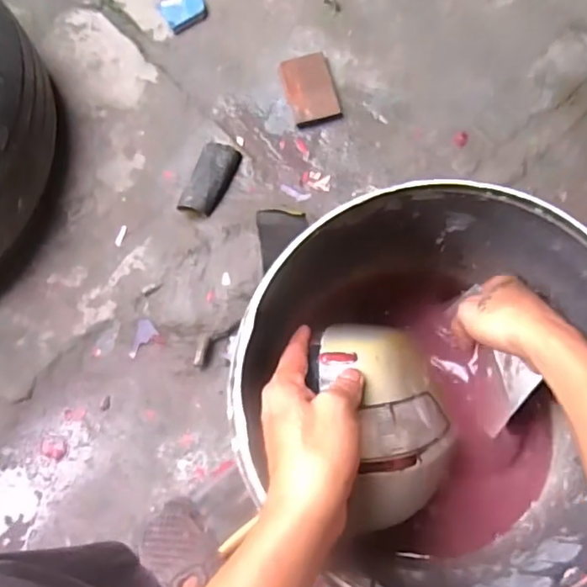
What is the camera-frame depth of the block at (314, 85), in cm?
89.2
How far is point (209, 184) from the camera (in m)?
0.829
